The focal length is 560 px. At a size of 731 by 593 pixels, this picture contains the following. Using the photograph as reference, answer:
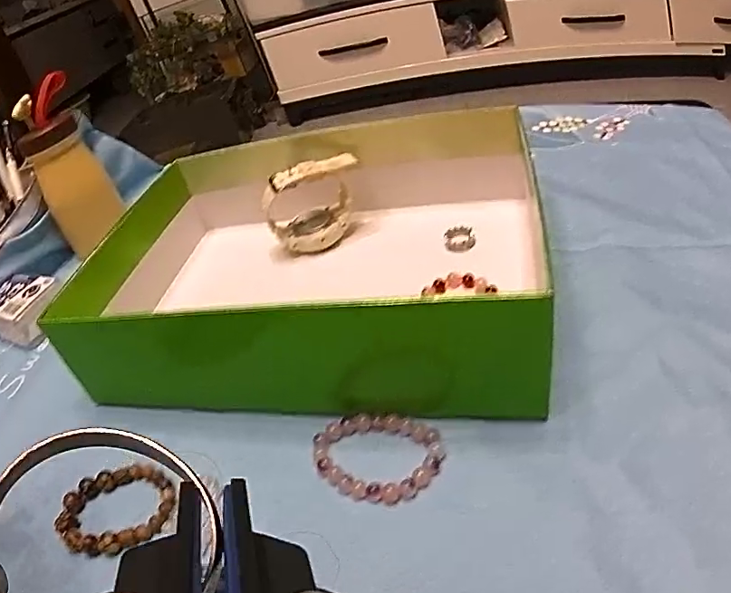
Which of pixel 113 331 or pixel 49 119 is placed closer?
pixel 113 331

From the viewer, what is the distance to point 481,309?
0.712 feet

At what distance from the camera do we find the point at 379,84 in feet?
5.969

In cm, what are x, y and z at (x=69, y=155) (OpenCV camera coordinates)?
(-26.6, -13.9, 45.4)

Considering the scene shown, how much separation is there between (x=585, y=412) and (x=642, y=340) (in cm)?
6.1

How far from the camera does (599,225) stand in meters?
0.362

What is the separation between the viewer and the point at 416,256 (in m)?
0.373

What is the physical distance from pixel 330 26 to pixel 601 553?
1.791 meters

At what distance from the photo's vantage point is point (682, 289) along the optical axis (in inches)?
11.76

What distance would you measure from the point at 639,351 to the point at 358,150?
23.8 centimetres

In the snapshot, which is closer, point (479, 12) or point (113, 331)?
point (113, 331)

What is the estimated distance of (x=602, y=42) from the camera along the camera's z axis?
1639mm

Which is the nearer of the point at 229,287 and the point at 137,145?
the point at 229,287

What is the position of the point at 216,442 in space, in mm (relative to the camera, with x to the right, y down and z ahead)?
(-77, 77, 281)

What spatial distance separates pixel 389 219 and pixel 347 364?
0.616ft

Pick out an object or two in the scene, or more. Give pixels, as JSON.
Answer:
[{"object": "pale purple bead bracelet", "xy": [379, 460]}, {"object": "thin silver metal bangle", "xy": [36, 455]}, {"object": "brown wooden-bead bracelet", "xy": [119, 494]}]

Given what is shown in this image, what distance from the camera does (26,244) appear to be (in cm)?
46.3

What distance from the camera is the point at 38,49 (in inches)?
102.96
